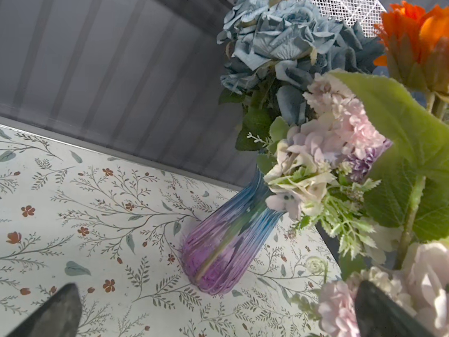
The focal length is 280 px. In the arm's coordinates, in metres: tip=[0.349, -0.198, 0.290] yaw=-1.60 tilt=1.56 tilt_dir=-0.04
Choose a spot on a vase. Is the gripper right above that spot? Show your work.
Vase: pixel (227, 238)
Spot straight below the gripper: below the picture
Offset right in the picture ≈ 0.134 m
Offset up in the picture ≈ 0.233 m
Picture right, in the arm's axes = (cos(yaw), sin(yaw)) = (cos(-1.60), sin(-1.60)) = (-0.029, -1.000)
Picture up, in the arm's axes = (-sin(yaw), cos(yaw)) = (1.000, -0.029)
Move = offset right × picture right + offset up × picture up = 0.134 × (-0.029, -1.000) + 0.233 × (1.000, -0.029) = (0.229, -0.141) m
Target = tip + move = (0.349, -0.198) + (0.229, -0.141) = (0.578, -0.339) m
Distance to move = √(0.229² + (-0.141)²) = 0.269 m
Lined up (within 0.02 m)? 0.269 ≥ 0.02, so no
